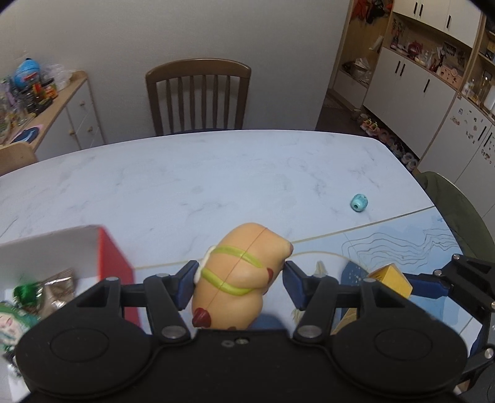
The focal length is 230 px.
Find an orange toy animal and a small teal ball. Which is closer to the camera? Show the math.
Orange toy animal: pixel (234, 274), depth ≈ 11.7 cm
Small teal ball: pixel (359, 200), depth ≈ 38.2 cm
Depths: 11.7 < 38.2
Closer to the camera: orange toy animal
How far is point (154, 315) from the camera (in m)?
0.066
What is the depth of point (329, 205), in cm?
39.4
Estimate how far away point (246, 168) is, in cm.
43.0
